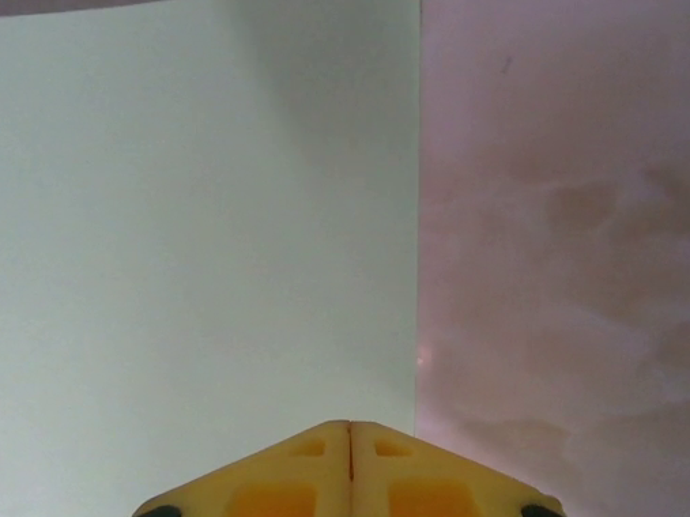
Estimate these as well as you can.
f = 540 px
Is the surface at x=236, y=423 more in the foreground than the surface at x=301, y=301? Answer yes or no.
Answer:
no
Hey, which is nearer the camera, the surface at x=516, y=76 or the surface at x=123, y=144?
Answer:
the surface at x=516, y=76
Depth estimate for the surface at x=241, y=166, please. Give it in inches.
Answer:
around 4.5 in
